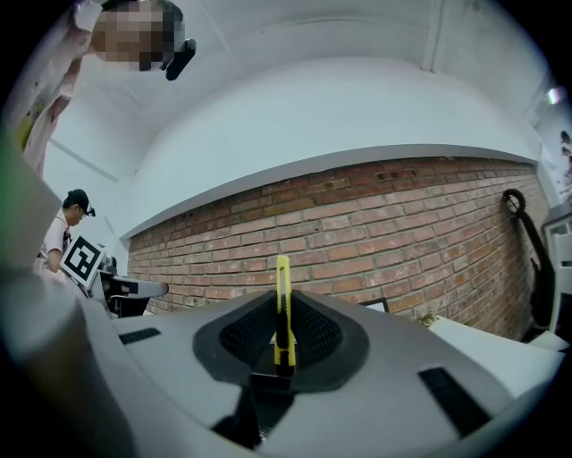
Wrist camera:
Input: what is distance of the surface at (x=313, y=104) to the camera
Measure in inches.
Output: About 23 inches
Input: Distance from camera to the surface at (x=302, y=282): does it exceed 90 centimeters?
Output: No
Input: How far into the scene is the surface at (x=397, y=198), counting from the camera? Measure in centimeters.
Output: About 47 centimeters
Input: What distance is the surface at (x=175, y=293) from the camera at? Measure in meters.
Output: About 0.62 meters
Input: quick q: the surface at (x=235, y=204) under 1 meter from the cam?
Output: Yes
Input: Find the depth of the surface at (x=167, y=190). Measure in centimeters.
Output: About 70 centimeters
